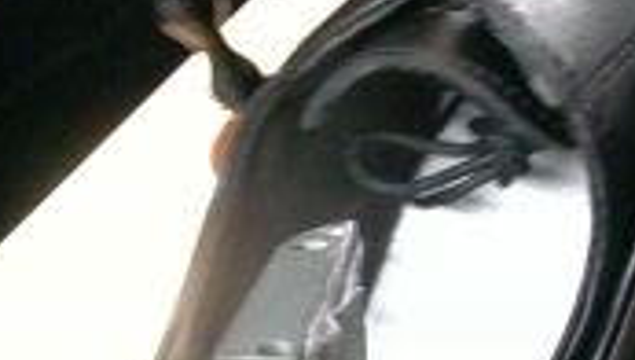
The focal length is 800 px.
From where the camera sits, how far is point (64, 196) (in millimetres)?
533

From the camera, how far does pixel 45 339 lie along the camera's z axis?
17.75 inches

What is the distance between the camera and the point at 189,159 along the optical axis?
1.664 feet

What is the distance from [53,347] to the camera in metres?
0.445

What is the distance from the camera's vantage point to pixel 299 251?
0.323 feet
